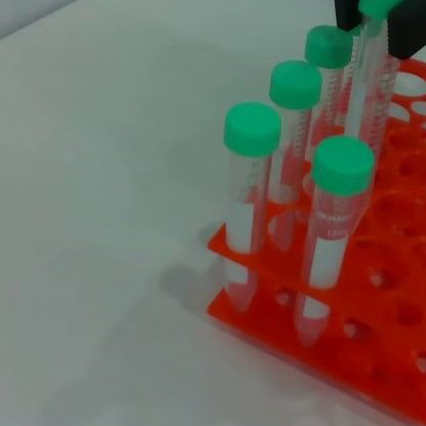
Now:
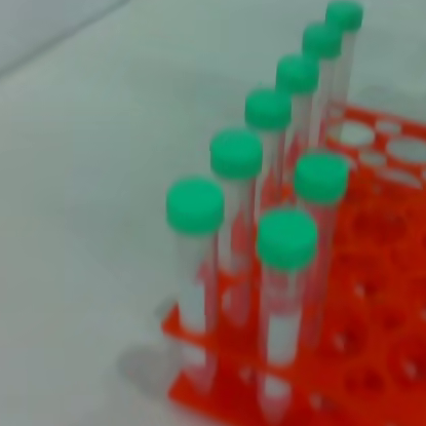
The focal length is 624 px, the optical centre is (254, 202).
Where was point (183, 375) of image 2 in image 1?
[223, 293]
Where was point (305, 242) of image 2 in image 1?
[360, 168]
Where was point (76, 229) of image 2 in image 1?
[127, 154]
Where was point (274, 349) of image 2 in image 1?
[317, 272]
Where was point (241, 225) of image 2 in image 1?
[293, 155]
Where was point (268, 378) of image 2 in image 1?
[308, 299]
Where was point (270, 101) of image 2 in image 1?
[332, 34]
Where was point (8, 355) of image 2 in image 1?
[60, 263]
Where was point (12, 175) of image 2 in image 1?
[68, 98]
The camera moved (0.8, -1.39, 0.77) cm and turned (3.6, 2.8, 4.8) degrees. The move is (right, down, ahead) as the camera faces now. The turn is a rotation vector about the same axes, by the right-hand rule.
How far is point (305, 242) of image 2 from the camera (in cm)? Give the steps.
Match in image 1: (360, 168)
Lens distortion: small
With the camera's turn undone = (360, 168) rotated by (-3.6, -2.8, -4.8) degrees = (327, 200)
Disparity in y = 200 - 242 = -42 px
Pixels from centre = 200 - 202 = -2 px
Depth = (focal length * move down - pixels from centre * move ahead) / disparity = (624 * (-1.39) - (-2) * 0.77) / (-42) = (-867.36 - (-1.54)) / (-42) = -865.82 / (-42) = 20.6 cm
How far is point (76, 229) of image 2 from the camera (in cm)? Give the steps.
Match in image 1: (127, 154)
Lens distortion: small
With the camera's turn undone = (127, 154) rotated by (-3.6, -2.8, -4.8) degrees = (93, 205)
Disparity in y = 205 - 229 = -24 px
Pixels from centre = 205 - 202 = 3 px
Depth = (focal length * move down - pixels from centre * move ahead) / disparity = (624 * (-1.39) - 3 * 0.77) / (-24) = (-867.36 - 2.31) / (-24) = -869.67 / (-24) = 36.2 cm
